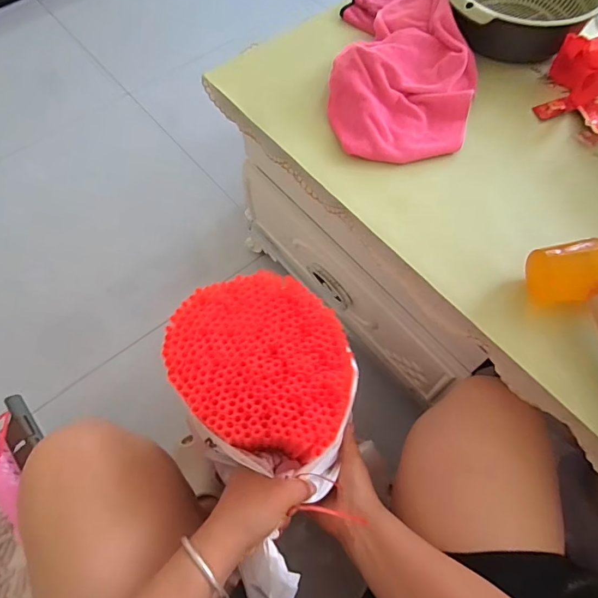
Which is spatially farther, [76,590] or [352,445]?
[352,445]

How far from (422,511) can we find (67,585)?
1.185 feet

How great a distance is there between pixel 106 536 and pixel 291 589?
0.186 meters

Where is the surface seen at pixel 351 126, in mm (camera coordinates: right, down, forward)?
(74, -244, 612)

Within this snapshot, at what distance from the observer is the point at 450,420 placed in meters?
0.514

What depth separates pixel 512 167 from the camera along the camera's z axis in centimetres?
59.2

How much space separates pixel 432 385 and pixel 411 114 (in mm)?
425

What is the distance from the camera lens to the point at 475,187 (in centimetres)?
57.5

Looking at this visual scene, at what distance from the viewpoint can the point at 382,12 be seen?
2.388 ft

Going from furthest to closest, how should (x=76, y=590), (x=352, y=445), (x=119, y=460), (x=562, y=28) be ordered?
(x=562, y=28) > (x=352, y=445) > (x=119, y=460) > (x=76, y=590)

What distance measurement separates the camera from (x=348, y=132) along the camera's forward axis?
612 millimetres

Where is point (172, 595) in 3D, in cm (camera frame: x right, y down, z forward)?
(-10.4, 24.4, 36.2)

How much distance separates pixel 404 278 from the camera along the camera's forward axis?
0.565 m

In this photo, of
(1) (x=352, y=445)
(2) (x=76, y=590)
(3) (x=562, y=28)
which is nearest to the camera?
(2) (x=76, y=590)

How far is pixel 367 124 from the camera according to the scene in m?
0.608

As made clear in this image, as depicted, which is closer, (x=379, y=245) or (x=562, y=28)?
(x=379, y=245)

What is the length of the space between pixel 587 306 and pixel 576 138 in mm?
286

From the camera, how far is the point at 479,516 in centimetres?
46.2

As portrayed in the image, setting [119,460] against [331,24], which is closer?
[119,460]

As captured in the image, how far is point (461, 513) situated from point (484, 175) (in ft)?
1.363

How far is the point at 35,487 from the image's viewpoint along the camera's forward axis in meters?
0.427

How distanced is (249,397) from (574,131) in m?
0.585

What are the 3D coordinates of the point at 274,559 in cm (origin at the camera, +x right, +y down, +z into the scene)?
(-2.3, 24.4, 41.4)
